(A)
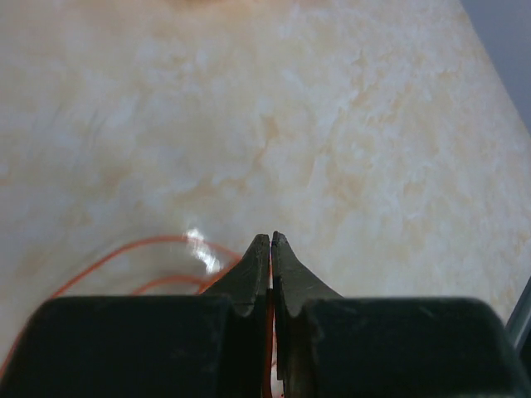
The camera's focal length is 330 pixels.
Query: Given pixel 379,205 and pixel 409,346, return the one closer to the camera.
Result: pixel 409,346
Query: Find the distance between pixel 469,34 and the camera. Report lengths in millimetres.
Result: 456
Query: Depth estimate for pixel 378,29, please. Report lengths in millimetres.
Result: 340
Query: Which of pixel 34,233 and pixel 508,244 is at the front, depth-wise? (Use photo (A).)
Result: pixel 34,233
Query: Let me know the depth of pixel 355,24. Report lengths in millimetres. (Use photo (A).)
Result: 321
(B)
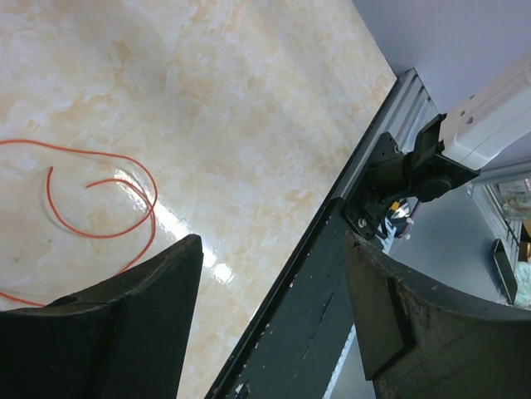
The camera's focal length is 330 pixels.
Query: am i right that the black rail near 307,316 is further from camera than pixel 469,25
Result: No.
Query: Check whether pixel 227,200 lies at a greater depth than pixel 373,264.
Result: Yes.
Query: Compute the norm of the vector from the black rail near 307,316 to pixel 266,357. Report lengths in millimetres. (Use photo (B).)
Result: 71
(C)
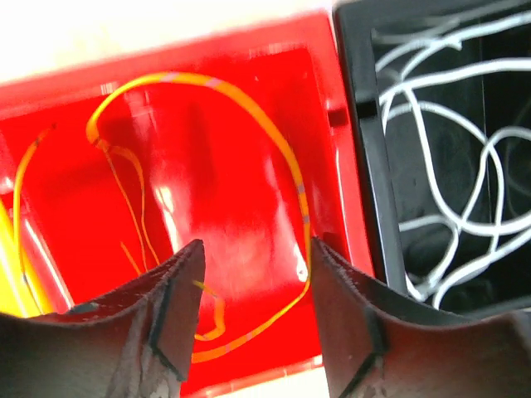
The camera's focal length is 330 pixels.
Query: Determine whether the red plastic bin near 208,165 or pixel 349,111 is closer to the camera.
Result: pixel 349,111
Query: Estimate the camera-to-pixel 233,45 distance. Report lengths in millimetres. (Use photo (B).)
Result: 385
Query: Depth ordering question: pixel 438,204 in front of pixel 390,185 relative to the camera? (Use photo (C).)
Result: No.
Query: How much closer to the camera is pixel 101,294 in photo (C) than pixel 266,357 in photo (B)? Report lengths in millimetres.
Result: 202
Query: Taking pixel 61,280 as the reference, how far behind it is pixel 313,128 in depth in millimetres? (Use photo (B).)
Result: 205
